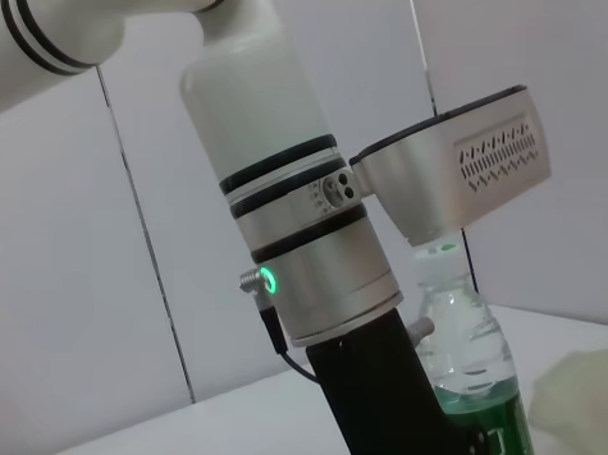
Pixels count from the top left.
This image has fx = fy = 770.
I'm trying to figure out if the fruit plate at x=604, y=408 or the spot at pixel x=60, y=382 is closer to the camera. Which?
the fruit plate at x=604, y=408
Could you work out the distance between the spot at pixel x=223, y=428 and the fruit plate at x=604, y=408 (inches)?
approximately 15.4 in
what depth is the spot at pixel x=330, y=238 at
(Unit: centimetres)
approximately 33.9 cm
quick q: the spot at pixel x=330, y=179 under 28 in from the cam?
yes
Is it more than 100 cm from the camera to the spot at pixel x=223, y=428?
no
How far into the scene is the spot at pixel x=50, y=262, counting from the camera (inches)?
approximately 34.2 in
